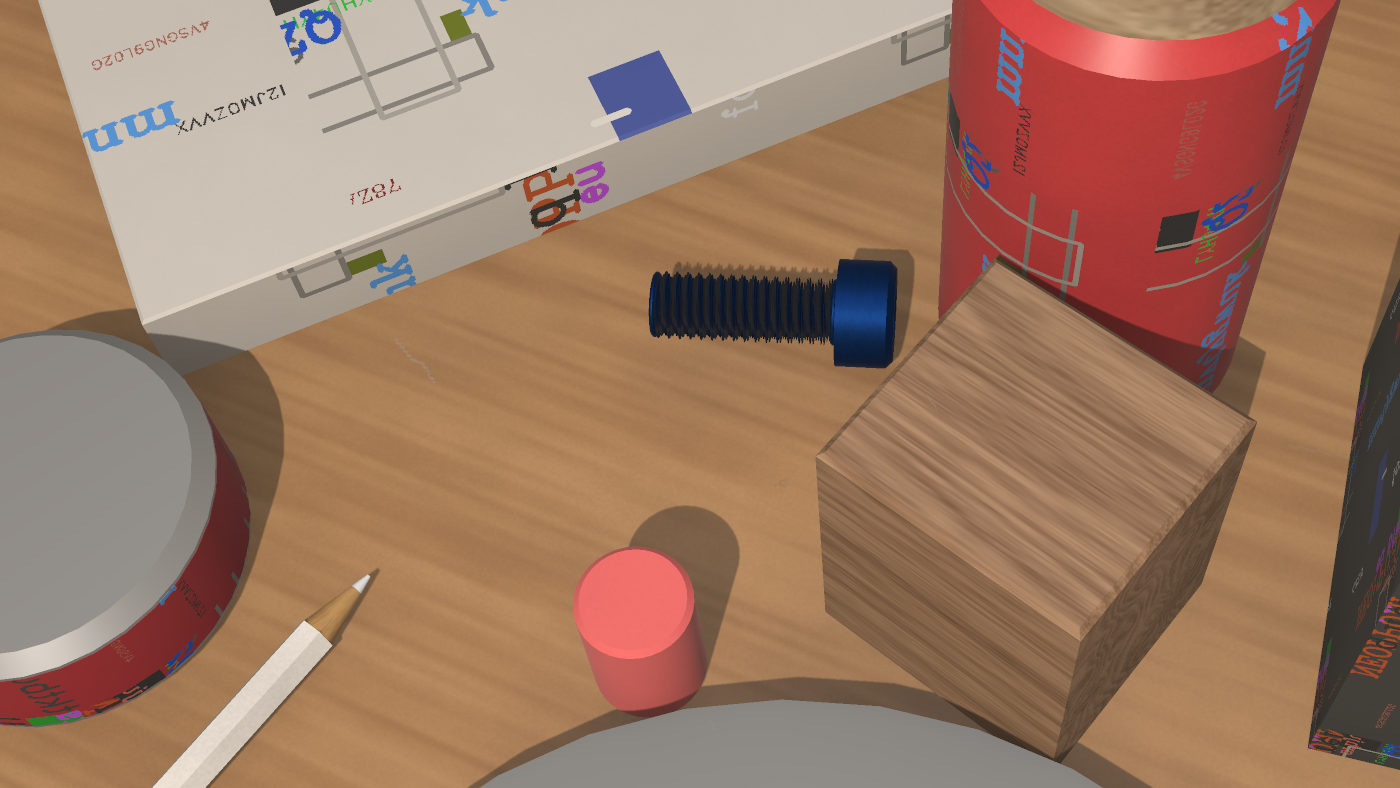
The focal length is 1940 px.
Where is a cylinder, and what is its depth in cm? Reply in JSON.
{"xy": [641, 631], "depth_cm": 38.6}
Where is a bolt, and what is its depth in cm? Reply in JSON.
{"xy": [786, 310], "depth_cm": 44.3}
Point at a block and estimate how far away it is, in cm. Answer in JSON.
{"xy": [1024, 509], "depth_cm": 34.9}
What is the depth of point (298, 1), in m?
0.490
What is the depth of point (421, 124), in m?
0.467
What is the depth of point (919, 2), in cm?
47.3
